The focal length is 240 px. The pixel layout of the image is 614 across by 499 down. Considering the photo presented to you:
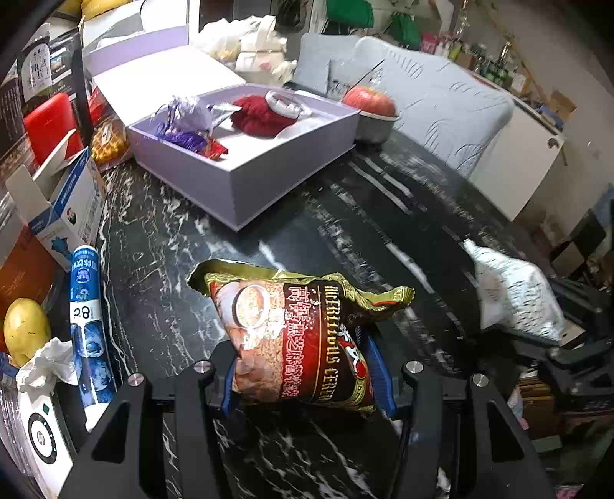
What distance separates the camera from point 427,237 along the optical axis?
0.699 feet

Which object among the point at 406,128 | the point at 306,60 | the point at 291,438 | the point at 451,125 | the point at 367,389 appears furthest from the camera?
the point at 306,60

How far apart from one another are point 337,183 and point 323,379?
0.215 m

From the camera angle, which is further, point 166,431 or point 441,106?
point 441,106

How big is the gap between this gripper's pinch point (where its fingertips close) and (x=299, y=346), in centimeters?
6.0

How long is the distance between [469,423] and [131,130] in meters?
0.377

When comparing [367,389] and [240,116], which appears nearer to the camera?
[367,389]

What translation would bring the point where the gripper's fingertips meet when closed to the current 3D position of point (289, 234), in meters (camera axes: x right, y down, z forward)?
(-0.013, -0.056, 0.063)

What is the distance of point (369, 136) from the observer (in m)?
0.297

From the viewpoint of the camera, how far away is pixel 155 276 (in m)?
0.155

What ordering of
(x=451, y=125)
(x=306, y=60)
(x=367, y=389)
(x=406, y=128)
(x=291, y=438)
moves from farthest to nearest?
(x=306, y=60) → (x=406, y=128) → (x=451, y=125) → (x=291, y=438) → (x=367, y=389)

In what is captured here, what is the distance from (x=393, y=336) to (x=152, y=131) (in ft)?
1.191

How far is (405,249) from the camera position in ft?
0.653

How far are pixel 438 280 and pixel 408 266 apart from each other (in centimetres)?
3.1

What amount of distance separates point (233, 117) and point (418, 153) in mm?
304

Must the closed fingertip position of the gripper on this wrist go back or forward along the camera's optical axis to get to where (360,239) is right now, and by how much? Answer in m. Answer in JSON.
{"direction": "forward", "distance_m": 0.069}

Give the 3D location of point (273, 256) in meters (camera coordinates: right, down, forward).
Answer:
(-0.025, -0.002, 0.179)

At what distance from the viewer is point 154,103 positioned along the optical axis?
0.743ft

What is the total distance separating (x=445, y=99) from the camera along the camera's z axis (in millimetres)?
383

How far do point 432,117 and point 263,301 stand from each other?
575 mm

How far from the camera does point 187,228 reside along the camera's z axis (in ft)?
0.612

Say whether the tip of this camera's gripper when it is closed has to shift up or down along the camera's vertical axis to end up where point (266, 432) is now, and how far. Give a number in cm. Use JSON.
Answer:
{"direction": "down", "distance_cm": 6.3}

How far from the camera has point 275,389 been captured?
6.9 cm

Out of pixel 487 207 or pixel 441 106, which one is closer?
pixel 487 207

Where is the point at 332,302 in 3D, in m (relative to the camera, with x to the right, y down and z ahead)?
(0.009, 0.015, 0.081)

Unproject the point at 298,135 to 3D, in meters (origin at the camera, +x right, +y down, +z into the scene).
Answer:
(-0.006, -0.109, 0.187)

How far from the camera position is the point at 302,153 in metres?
0.206
